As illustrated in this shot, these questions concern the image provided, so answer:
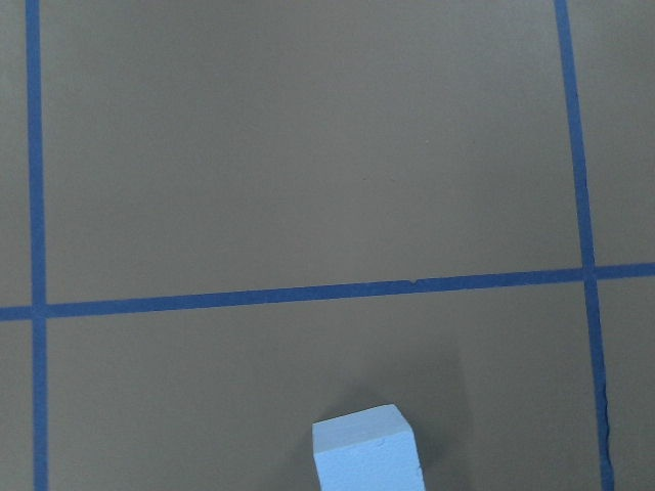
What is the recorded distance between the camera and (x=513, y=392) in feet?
1.161

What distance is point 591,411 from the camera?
35.5 centimetres

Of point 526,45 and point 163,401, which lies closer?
point 163,401

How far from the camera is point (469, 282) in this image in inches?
14.06

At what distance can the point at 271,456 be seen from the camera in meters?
0.344

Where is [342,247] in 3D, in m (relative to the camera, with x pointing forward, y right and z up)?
(0.355, 0.011, 0.000)

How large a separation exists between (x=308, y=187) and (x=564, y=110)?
207mm

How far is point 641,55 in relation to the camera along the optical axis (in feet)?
1.221

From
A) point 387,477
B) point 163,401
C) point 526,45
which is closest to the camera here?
point 387,477

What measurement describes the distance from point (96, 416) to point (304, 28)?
326 millimetres

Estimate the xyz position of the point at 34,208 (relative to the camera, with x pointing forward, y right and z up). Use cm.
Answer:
(34.7, -21.5, 2.9)

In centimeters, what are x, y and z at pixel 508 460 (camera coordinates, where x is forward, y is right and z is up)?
(35.1, 13.4, -15.8)

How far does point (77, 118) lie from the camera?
35.2 cm

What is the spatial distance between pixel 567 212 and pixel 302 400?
9.67 inches

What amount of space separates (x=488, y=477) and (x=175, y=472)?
0.749ft

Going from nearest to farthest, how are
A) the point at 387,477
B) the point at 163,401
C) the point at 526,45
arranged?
the point at 387,477 → the point at 163,401 → the point at 526,45

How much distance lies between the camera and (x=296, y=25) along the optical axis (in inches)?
14.30

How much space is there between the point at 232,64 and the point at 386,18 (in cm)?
12.3

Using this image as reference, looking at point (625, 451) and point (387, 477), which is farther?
point (625, 451)

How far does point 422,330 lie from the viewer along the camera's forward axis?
1.161 ft

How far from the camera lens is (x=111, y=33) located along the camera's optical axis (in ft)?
1.172

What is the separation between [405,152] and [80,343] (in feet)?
0.910

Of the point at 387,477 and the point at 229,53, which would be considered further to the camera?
the point at 229,53
